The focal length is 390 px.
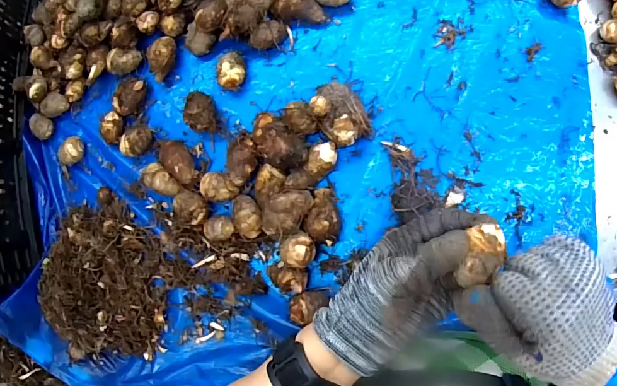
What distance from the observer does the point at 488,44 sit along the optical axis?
1.400 ft

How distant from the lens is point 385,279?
231 mm

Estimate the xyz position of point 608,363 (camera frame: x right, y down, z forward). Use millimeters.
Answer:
(185, 104, 170)

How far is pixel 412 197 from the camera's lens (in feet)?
1.329

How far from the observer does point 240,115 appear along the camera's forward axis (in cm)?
47.7

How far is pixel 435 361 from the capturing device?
11.53 inches

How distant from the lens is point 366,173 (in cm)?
45.2

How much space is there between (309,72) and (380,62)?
0.086m

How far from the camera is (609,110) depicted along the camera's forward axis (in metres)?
0.395

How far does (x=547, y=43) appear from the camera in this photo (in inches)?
16.25

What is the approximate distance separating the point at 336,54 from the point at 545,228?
1.108ft

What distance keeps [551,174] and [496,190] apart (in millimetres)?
78

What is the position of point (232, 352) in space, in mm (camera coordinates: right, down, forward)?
(-104, 192, 452)

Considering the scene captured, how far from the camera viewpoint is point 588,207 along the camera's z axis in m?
0.392

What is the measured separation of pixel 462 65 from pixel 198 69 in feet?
1.108

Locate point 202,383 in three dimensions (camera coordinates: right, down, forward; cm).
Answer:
(-15.1, 23.1, 44.4)
